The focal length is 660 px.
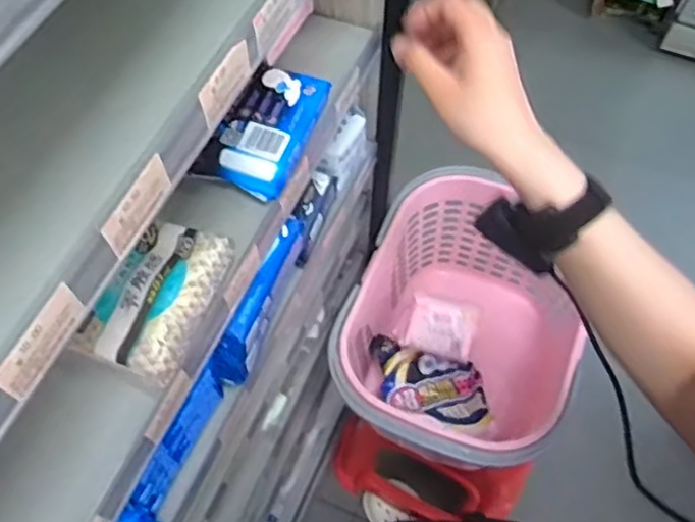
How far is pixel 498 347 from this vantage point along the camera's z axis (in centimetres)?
113.1

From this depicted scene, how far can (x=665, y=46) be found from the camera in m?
2.09

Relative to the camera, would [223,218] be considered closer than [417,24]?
No

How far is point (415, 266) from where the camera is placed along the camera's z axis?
1.14 meters

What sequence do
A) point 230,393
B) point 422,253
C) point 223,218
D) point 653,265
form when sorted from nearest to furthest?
point 653,265, point 223,218, point 230,393, point 422,253

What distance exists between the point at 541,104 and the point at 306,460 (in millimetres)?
1788

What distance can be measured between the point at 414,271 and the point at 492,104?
69.9cm

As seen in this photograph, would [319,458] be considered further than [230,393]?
Yes

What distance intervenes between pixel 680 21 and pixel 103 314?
6.807ft

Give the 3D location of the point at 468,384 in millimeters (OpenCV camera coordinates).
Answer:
(186, 191, 1024)

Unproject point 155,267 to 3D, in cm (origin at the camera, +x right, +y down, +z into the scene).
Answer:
(-15.0, 0.5, 52.0)

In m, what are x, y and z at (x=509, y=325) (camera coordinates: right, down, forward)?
(0.273, 0.109, 1.123)

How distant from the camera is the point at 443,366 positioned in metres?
1.01

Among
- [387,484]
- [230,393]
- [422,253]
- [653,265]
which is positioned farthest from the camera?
[387,484]

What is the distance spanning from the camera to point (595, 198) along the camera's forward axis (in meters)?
0.47

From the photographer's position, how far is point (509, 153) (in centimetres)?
46.9

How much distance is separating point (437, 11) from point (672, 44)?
1910 millimetres

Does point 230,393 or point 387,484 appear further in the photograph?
point 387,484

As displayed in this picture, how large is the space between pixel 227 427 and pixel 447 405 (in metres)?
0.40

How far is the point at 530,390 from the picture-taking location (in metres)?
1.12

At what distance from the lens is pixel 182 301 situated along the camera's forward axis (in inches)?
20.04

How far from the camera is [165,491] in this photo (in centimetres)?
61.6

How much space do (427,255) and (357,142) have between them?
0.38m
